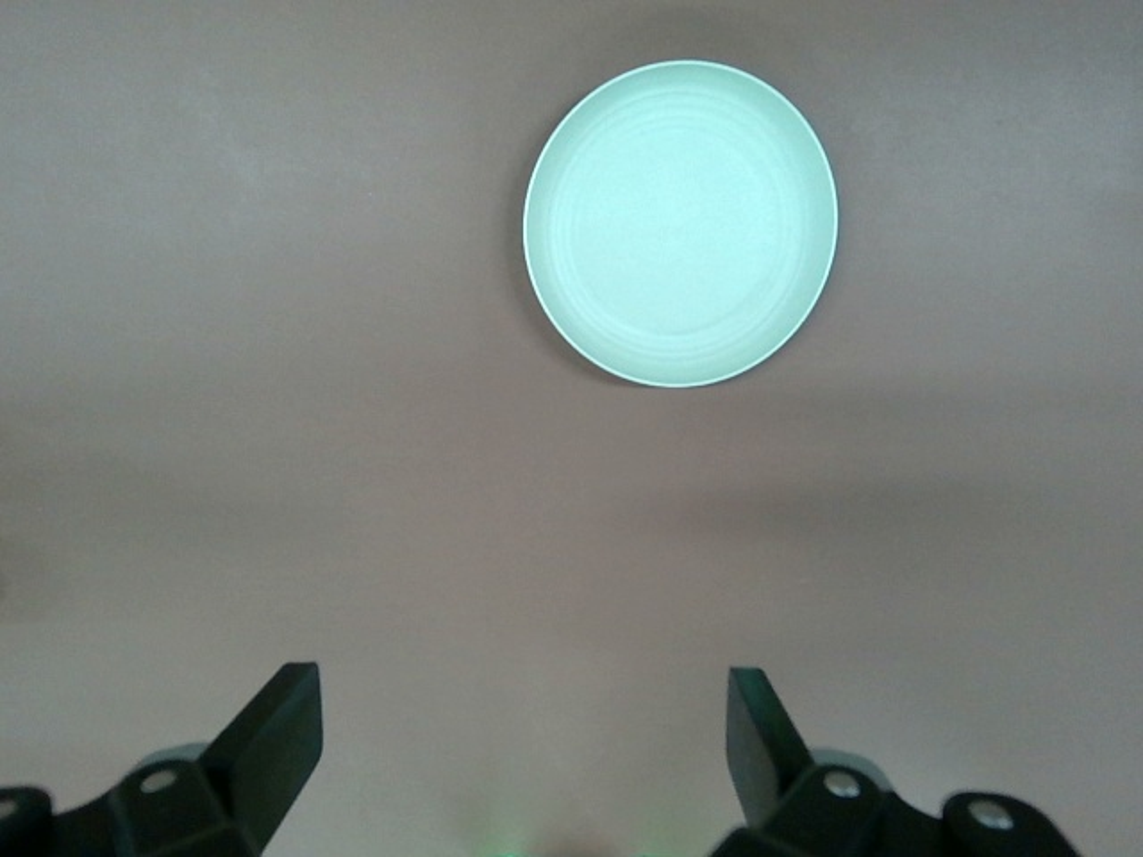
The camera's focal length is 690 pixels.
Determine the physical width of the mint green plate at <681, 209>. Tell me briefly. The mint green plate at <681, 209>: about 224 mm.
